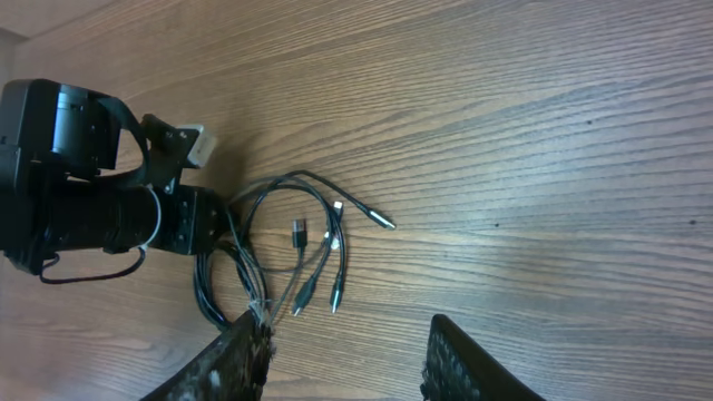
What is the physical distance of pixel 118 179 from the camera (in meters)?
0.310

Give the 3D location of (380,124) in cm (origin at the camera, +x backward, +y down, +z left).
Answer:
(-37.3, -7.7, -2.8)

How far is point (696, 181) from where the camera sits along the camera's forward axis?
26.0 cm

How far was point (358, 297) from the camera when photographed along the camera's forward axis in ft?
1.228

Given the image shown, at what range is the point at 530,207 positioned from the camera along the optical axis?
0.308m

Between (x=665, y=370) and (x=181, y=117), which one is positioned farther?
(x=181, y=117)

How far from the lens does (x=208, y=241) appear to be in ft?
1.252

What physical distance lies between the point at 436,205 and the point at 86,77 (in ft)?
2.121

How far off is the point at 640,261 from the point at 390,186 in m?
0.212

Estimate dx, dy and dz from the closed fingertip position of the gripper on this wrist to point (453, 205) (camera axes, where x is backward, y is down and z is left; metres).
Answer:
(-0.241, -0.028, -0.094)

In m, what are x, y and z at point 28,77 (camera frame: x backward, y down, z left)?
(-0.712, -0.241, 0.646)

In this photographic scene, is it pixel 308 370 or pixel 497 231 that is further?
pixel 308 370

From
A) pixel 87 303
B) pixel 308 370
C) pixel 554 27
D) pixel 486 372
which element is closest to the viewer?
pixel 486 372

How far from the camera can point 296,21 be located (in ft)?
1.398

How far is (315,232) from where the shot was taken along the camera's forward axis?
0.400 m

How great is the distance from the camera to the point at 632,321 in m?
0.273

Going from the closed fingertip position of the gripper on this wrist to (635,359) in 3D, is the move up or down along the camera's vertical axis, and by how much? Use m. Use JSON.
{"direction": "down", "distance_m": 0.087}

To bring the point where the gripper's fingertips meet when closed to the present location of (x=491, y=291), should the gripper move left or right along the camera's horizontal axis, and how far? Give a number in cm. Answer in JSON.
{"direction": "right", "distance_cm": 12.2}

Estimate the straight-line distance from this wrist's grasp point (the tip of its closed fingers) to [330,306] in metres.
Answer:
0.305

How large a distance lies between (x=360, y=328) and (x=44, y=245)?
27.3cm

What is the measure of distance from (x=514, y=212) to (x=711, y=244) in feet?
0.428

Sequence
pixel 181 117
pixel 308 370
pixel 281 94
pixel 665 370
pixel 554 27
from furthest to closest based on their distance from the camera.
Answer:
pixel 181 117, pixel 281 94, pixel 308 370, pixel 554 27, pixel 665 370

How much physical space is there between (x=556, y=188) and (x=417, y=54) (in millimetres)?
182

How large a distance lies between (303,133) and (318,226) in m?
0.108

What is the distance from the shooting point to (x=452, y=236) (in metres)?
0.335

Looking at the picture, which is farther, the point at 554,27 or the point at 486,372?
the point at 554,27

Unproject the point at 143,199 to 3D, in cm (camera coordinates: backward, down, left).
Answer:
(-32.1, 0.1, 18.8)
